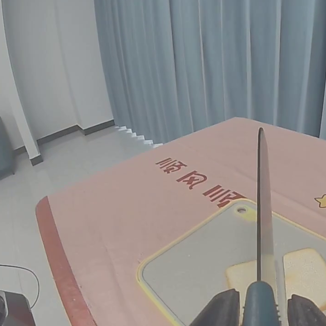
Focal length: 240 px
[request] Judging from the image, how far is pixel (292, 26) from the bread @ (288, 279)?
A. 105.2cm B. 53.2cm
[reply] A
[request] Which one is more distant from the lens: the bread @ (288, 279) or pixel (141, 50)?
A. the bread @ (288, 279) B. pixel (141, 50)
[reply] B
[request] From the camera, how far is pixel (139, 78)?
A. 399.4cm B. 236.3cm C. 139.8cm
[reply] B
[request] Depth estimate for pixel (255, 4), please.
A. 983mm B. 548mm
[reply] A
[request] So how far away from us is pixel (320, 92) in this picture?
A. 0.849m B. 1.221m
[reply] A
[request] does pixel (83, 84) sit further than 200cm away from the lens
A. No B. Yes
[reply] B
